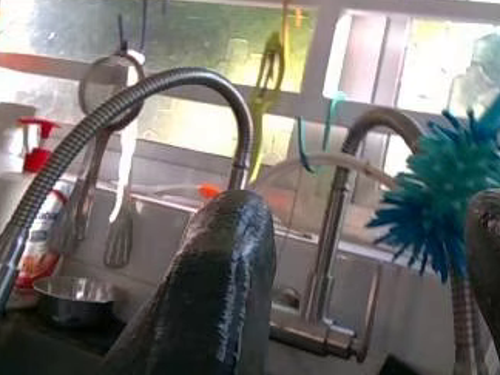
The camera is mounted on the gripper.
**Question:** For a two-finger grasp, how wide is the utensil at (70, 301) (inches)?
**Answer:** about 2.8 in

**Question:** Guess how far the utensil at (70, 301) is from the lens. Report lengths in inches.
**Answer:** about 23.2 in

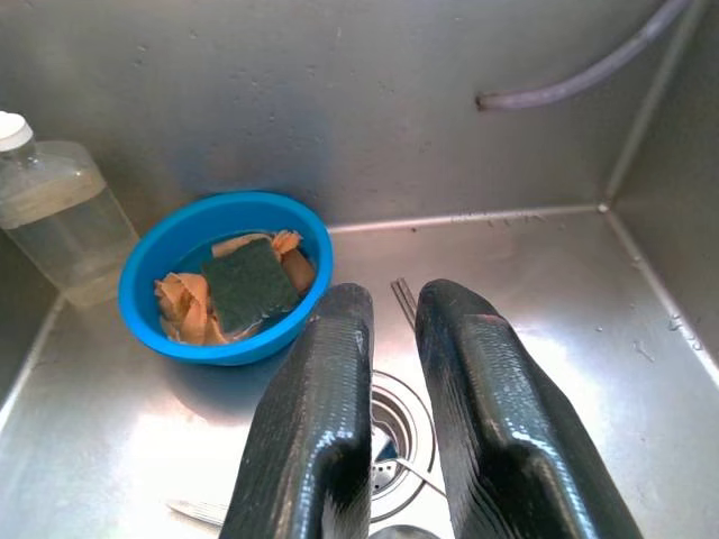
**Question:** For a two-finger grasp, how wide is the blue bowl (inches)?
**Answer:** about 6.4 in

**Question:** Guess how far the blue bowl is from the lens. Report lengths in inches.
**Answer:** about 15.2 in

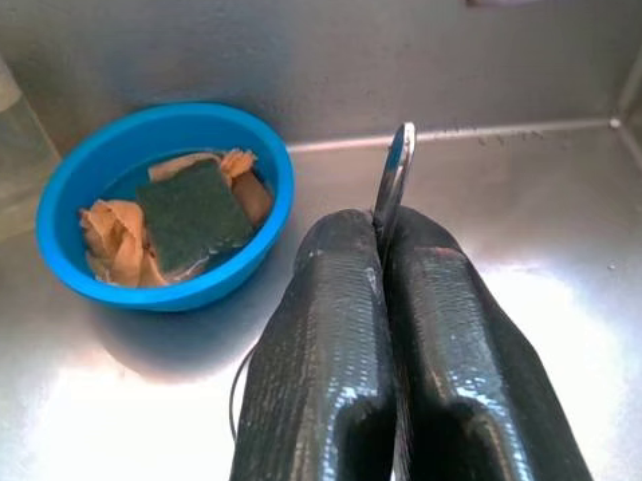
**Question:** Guess how far the blue bowl is from the lens. Report lengths in inches.
**Answer:** about 15.1 in

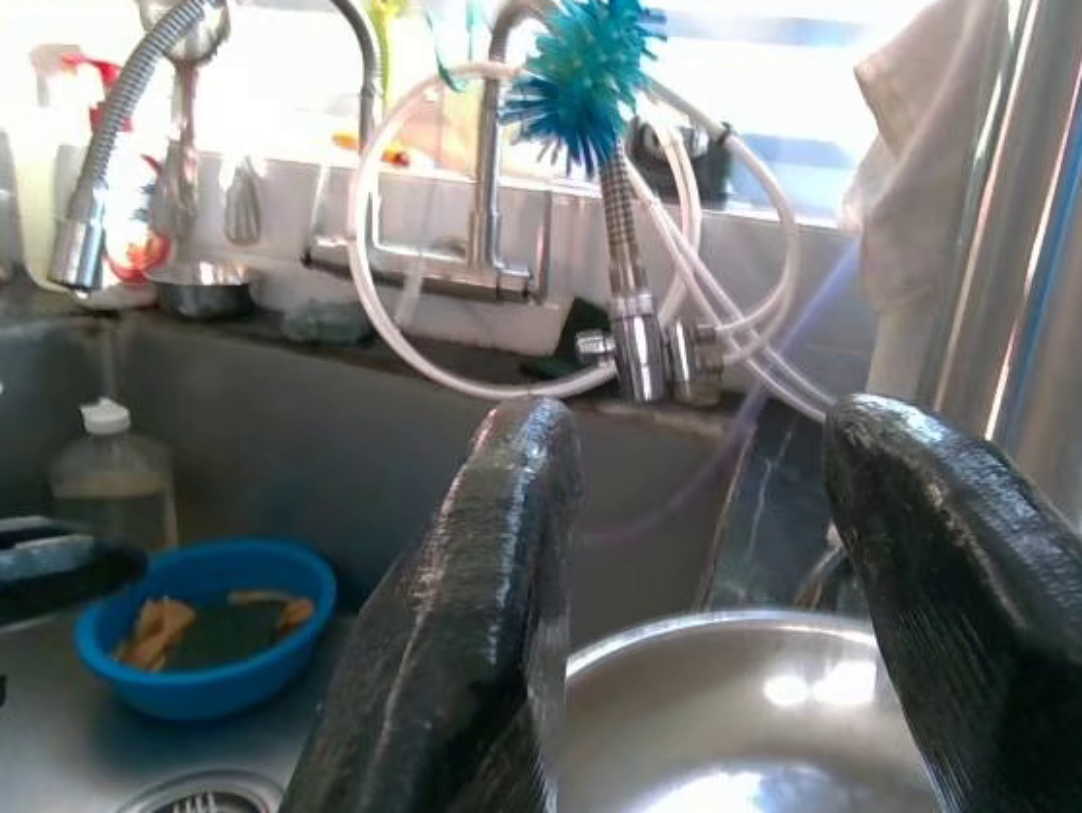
**Question:** Guess how far the small blue bowl is from the lens. Report lengths in inches.
**Answer:** about 24.3 in

